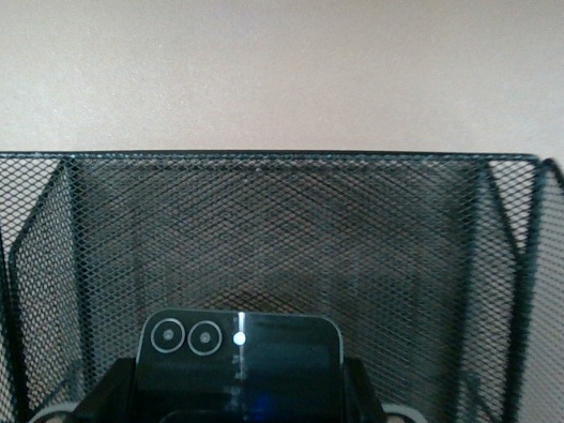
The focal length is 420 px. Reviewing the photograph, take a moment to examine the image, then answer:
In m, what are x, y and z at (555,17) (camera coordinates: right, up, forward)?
(0.150, 0.106, 0.232)

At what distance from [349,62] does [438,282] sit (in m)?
0.14

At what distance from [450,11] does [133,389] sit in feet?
0.80

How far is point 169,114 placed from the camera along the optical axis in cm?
24.3

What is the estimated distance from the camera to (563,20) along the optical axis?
9.16 inches

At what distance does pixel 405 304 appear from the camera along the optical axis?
0.25m

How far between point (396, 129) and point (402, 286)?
9.4 cm

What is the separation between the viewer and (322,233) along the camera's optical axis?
249mm

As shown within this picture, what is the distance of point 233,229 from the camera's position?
0.25 metres

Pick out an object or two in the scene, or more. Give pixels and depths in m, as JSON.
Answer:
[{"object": "small squarish black phone", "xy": [240, 354], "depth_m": 0.138}]

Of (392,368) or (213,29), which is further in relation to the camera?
(392,368)

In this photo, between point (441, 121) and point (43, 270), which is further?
point (441, 121)

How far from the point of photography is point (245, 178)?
24.4cm

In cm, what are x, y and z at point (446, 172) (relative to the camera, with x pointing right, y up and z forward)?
(9.5, 2.2, 24.2)

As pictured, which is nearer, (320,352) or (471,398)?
(320,352)

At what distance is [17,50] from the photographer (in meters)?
0.24

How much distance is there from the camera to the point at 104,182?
0.25 meters

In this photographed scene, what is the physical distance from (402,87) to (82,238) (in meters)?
0.21
